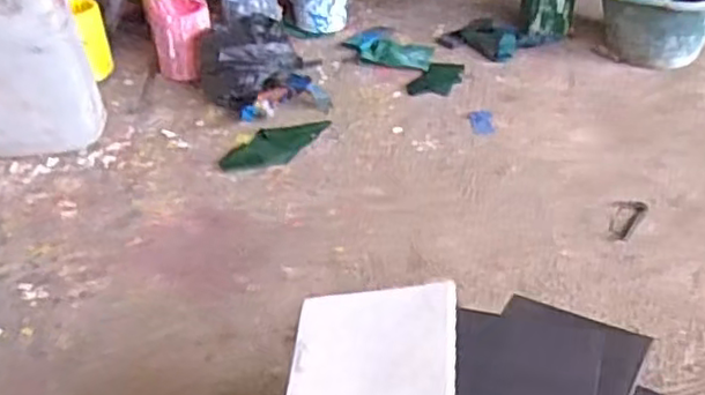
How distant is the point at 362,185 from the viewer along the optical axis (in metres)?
1.135

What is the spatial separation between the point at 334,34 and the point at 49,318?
29.92 inches

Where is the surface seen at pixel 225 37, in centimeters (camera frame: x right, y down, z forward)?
(-21.2, -26.8, 126.2)

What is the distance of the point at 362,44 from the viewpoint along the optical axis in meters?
1.426

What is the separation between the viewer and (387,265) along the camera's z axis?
1.015m

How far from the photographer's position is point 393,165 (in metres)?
1.169

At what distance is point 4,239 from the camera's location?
1075mm

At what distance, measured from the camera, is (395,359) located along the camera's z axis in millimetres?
613

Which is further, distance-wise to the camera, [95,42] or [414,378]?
[95,42]

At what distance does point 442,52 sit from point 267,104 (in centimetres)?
36.6

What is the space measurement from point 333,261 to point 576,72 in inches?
24.00

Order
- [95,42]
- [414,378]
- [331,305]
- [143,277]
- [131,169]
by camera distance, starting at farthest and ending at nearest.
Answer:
[95,42]
[131,169]
[143,277]
[331,305]
[414,378]

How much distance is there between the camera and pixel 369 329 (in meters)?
0.642

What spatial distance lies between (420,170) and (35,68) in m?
0.581

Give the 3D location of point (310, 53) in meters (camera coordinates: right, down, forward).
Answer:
(-0.081, -0.276, 1.442)

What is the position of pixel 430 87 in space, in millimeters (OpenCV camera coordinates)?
(138, -195, 1329)

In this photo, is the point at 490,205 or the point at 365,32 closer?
the point at 490,205

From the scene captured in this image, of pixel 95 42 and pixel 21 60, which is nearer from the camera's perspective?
pixel 21 60

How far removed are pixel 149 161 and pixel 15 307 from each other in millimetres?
314

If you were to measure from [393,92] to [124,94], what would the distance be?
47.6cm

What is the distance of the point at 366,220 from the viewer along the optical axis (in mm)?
1075

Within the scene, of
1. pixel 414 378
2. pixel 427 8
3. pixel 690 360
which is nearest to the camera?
pixel 414 378

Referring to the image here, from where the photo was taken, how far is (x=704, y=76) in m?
1.306
